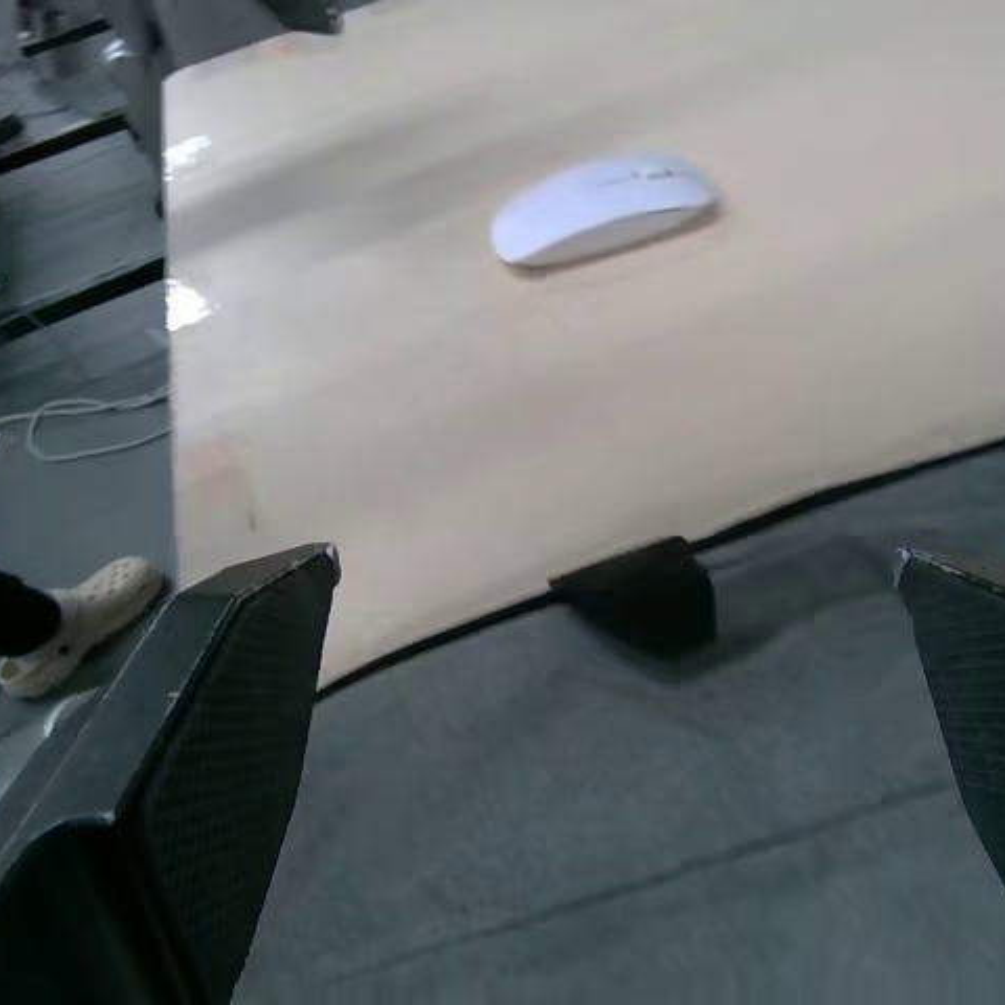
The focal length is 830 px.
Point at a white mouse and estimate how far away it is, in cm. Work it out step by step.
Location: (599, 208)
Endpoints: (492, 240), (702, 176)
Size in the image = √((702 − 492)² + (240 − 176)²) = 220 px
Physical size ≈ 10.5 cm
Distance from the camera = focal length × physical size / size in the image = 830 × 10.5 / 220 = 39.6 cm
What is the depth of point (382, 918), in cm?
17.5
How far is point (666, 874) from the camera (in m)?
0.170
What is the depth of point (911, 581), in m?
0.100
